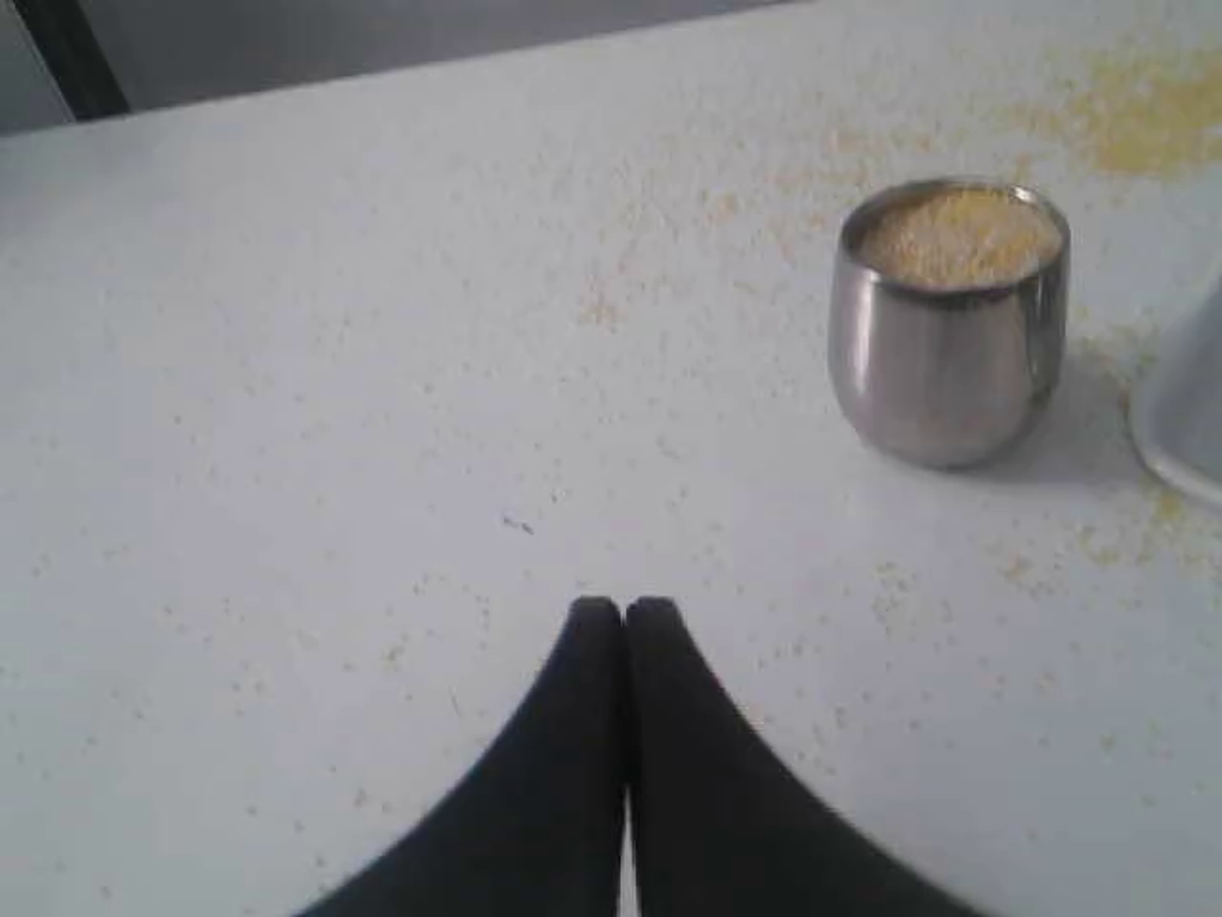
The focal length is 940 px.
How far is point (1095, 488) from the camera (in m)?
0.306
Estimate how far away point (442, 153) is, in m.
0.562
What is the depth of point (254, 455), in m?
0.373
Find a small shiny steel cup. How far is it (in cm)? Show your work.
Pixel: (944, 373)
Edges: (938, 467), (956, 181)
Apparent size = sqrt((956 - 938)^2 + (467 - 181)^2) = 287 px
Real size ≈ 9.3 cm
Depth = focal length * real size / apparent size = 940 * 9.3 / 287 = 30.5 cm
